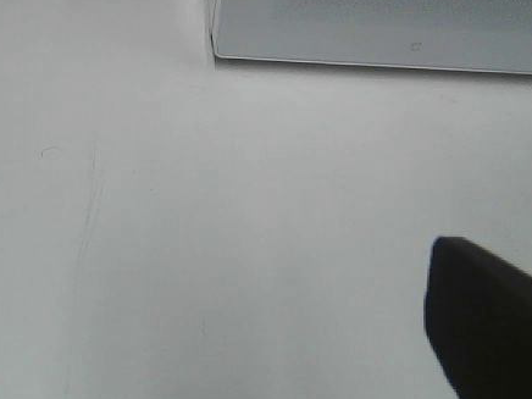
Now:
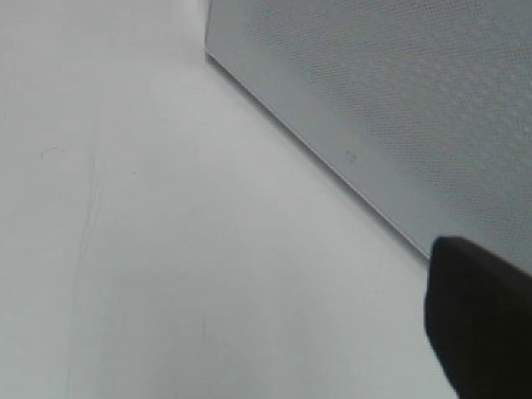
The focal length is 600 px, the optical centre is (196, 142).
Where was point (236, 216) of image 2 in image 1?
[236, 216]
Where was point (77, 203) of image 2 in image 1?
[77, 203]
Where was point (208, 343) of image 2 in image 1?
[208, 343]
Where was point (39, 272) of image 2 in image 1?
[40, 272]
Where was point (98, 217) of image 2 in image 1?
[98, 217]
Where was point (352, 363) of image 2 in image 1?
[352, 363]
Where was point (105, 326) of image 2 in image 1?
[106, 326]
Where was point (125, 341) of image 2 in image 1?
[125, 341]
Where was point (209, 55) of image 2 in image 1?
[209, 55]
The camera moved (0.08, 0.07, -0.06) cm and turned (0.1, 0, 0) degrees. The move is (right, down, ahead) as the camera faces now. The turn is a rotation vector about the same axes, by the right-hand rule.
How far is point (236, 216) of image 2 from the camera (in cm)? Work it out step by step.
Same point in image 1: (236, 216)
Lens distortion: small
Without the rotation = (236, 216) rotated by (-0.1, 0, 0) degrees = (236, 217)
Shift in y = 217 - 216 = 1 px, too small to triangulate
Estimated depth ~ 43.4 cm
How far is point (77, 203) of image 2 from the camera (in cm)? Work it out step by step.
Same point in image 1: (77, 203)
Lens distortion: small
Without the rotation = (77, 203) rotated by (-0.1, 0, 0) degrees = (77, 204)
Shift in y = 204 - 203 = 1 px, too small to triangulate
Estimated depth ~ 43.2 cm
